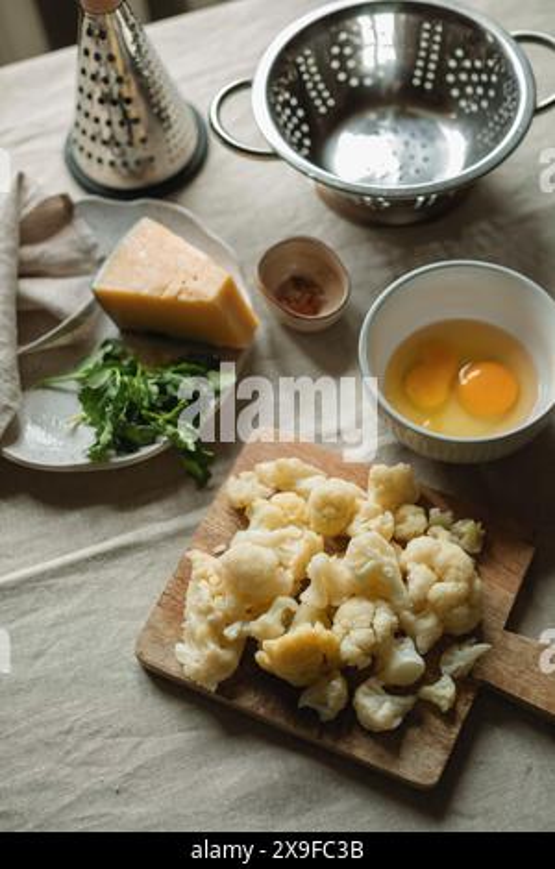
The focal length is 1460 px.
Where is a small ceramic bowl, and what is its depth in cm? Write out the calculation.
Pixel: (309, 272)
Opposite edges: (274, 244), (337, 318)
Size in pixels = √((337 - 274)² + (318 - 244)²) = 97 px
True size ≈ 7.1 cm
Depth = focal length × true size / size in pixels = 1460 × 7.1 / 97 = 106.9 cm
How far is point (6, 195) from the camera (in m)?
1.102
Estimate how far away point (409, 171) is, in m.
1.117
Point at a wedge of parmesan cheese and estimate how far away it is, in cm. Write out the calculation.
Pixel: (172, 291)
Opposite edges: (108, 259), (254, 330)
Size in pixels = √((254 - 108)² + (330 - 259)²) = 162 px
True size ≈ 11.6 cm
Depth = focal length × true size / size in pixels = 1460 × 11.6 / 162 = 104.5 cm
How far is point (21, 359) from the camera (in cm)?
107.0
